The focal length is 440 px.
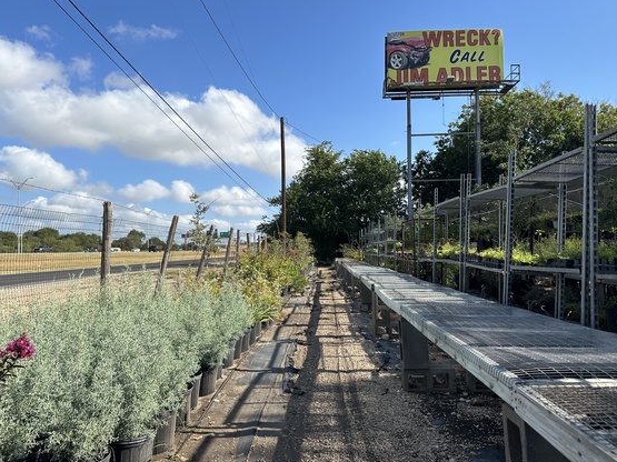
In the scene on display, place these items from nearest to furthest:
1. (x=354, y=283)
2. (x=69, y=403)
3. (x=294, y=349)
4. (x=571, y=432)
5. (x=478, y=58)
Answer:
(x=571, y=432), (x=69, y=403), (x=294, y=349), (x=354, y=283), (x=478, y=58)

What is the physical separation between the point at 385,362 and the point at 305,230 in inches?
1055

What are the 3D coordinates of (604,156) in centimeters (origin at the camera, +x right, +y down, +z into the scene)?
(298, -75, 453)

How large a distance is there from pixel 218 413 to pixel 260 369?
1.60m

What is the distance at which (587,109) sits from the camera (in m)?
4.15

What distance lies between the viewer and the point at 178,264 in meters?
30.2

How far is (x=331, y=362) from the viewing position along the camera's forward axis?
6172 mm

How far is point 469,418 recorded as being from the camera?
13.4ft

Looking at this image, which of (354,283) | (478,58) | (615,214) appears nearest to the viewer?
(615,214)

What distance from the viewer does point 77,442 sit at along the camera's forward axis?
7.92 feet

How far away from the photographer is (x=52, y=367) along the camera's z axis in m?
2.64

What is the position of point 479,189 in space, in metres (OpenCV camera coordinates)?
(5.51, -1.34, 14.41)

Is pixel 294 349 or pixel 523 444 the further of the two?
pixel 294 349

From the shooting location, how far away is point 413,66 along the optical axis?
2442 cm

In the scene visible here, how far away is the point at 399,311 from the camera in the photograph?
466 cm

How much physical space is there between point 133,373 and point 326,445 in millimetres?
1625

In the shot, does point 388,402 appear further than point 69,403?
Yes

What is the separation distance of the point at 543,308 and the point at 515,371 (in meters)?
4.85

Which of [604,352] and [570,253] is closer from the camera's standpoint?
[604,352]

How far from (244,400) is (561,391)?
11.4 feet

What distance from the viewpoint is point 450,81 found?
23.8m

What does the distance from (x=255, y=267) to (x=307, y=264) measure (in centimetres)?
1096

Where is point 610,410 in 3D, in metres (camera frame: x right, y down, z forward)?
(1.15, 0.69, 1.70)
